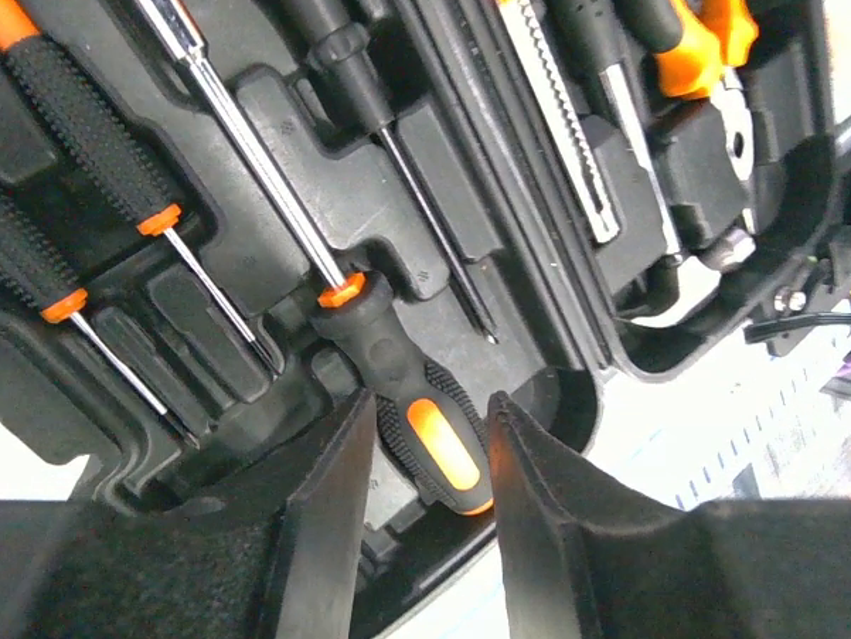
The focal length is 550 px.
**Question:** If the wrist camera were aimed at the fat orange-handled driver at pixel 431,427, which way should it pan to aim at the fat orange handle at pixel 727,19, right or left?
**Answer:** Right

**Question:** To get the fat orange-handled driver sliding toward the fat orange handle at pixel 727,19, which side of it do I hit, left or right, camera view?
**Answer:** Left

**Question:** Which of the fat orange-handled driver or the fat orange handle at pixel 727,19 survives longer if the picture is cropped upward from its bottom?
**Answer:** The fat orange handle

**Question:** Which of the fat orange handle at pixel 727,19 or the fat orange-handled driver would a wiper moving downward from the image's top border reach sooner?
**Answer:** The fat orange handle

